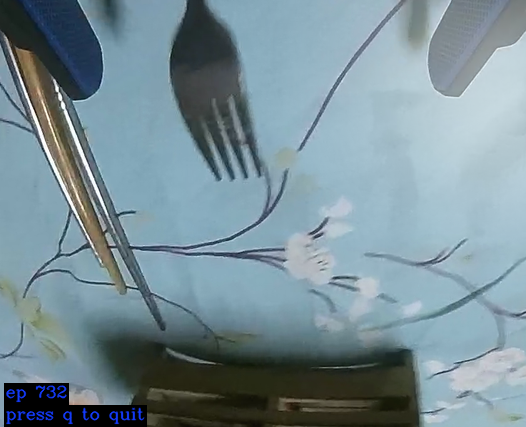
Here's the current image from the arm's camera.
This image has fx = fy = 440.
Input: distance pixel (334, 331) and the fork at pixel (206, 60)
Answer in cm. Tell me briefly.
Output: roughly 14.7cm
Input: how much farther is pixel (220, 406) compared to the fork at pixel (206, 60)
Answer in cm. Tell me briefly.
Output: About 6.5cm further away.
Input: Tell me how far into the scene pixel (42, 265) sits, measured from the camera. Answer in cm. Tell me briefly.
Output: About 23.4cm from the camera.
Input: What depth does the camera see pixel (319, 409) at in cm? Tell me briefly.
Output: About 21.8cm from the camera.
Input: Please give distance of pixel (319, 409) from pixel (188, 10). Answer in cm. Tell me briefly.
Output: The distance is about 19.8cm.
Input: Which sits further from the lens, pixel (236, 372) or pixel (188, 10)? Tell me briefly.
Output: Pixel (236, 372) lies farther out.
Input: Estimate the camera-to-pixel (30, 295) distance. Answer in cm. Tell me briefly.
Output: It's about 25.2cm away.
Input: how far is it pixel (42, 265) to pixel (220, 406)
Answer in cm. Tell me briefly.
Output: Roughly 12.8cm in a straight line.
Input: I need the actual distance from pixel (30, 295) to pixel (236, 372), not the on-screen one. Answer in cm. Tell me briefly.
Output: I get 13.7cm.
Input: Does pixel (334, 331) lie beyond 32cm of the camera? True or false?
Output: False
